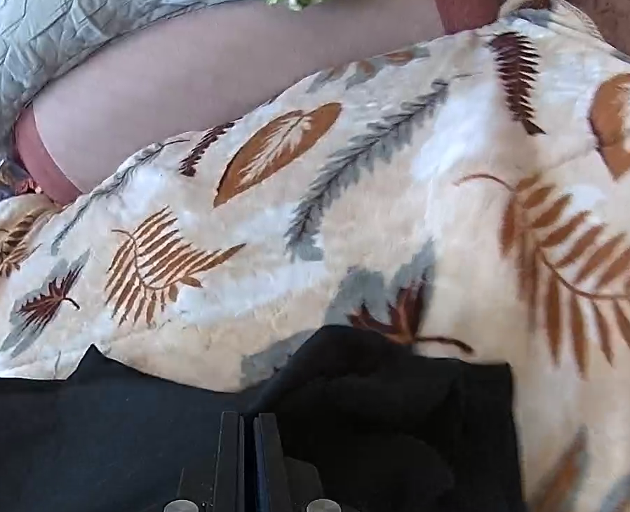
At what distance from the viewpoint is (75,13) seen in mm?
454

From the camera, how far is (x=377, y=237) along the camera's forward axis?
30.8 centimetres

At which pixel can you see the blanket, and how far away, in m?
(563, 221), 0.259 m

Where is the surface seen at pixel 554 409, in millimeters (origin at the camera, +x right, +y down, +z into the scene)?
(126, 72, 187)

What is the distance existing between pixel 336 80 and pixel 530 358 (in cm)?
41.2

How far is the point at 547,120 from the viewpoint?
1.058 feet

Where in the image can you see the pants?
(78, 446)

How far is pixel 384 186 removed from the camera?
0.337m

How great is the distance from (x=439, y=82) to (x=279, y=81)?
23.4 centimetres

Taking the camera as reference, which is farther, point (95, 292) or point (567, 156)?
point (95, 292)

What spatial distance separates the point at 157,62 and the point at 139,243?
284 millimetres

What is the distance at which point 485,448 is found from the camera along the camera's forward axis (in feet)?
0.561

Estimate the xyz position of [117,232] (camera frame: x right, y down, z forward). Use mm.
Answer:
(-223, -31, 457)

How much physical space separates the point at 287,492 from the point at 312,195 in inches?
12.08

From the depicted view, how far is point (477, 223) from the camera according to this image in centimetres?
25.0

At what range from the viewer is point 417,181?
32.1 centimetres

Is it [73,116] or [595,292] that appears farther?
[73,116]

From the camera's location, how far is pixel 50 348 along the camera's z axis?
372 millimetres

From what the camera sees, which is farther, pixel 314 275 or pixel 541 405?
pixel 314 275
